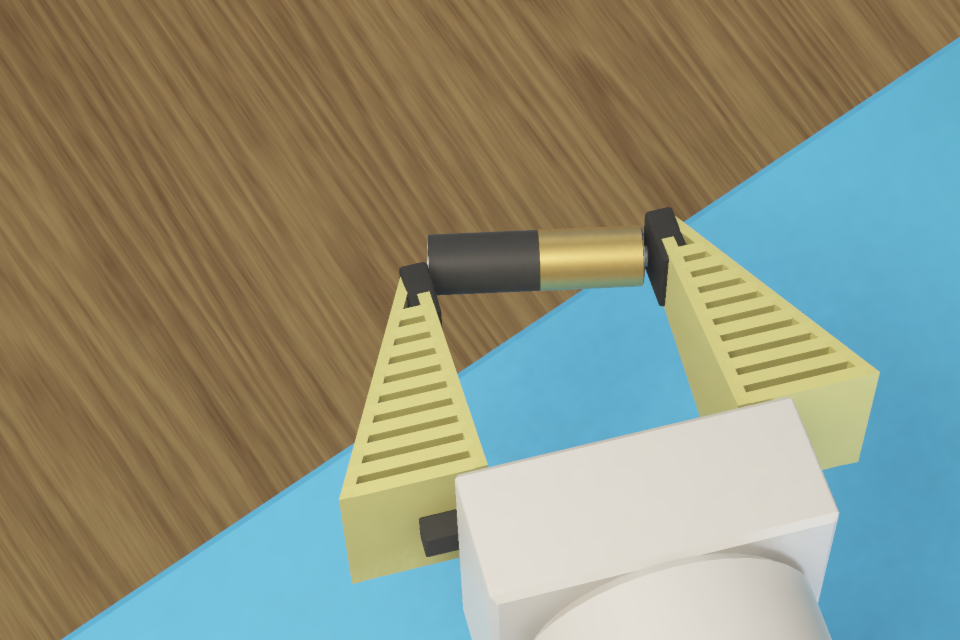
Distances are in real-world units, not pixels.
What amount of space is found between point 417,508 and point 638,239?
0.283 feet

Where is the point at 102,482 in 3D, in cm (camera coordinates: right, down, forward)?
(-25.9, 11.2, 145.9)

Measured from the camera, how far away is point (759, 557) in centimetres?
42.3

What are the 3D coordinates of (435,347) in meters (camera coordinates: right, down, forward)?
(-0.010, 0.006, 0.467)

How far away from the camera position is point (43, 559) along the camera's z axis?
1447 mm

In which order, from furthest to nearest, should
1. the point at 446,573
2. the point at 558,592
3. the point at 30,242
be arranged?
the point at 30,242 → the point at 446,573 → the point at 558,592

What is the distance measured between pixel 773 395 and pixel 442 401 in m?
0.071

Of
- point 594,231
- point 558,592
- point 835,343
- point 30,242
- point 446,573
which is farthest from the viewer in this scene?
point 30,242

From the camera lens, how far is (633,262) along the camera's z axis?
48.8 centimetres

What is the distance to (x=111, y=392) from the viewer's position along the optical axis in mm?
1473

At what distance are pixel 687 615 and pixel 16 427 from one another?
1121 millimetres

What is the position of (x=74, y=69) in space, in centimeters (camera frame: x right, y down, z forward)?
(-29.2, -18.0, 152.9)

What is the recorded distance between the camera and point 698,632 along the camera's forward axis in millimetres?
405

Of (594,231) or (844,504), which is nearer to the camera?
(594,231)

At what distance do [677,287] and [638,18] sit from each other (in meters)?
1.069

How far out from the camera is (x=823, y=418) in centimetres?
46.4

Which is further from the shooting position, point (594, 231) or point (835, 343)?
point (594, 231)

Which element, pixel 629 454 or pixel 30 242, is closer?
pixel 629 454

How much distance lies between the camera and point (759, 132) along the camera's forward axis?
1505 mm

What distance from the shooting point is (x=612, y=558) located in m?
0.417

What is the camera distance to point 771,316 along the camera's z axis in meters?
0.467

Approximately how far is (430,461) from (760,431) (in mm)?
69
